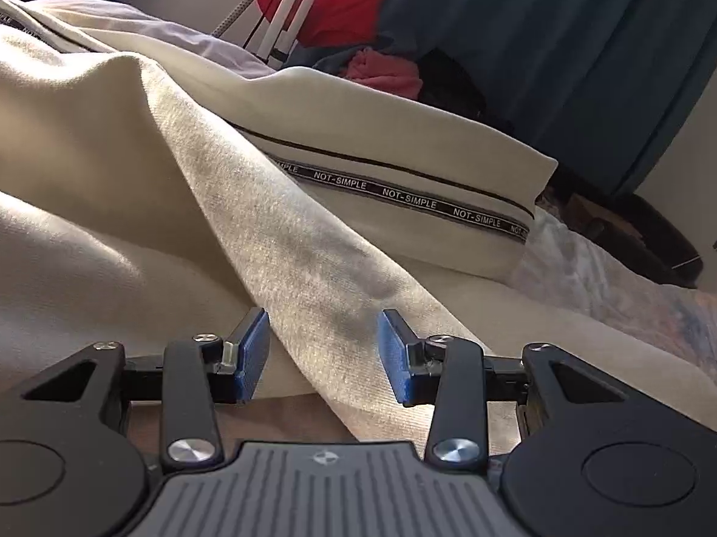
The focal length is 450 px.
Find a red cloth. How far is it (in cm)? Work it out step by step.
Pixel: (370, 68)
Opposite edges: (349, 62), (422, 83)
Apparent span = sqrt((422 - 349)**2 + (83 - 62)**2) = 76 px
Physical span ~ 25.5 cm
Depth = focal length * physical span / apparent span = 450 * 25.5 / 76 = 151.0 cm
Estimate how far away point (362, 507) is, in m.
0.05
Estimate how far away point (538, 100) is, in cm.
165.2
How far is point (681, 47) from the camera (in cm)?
153.8
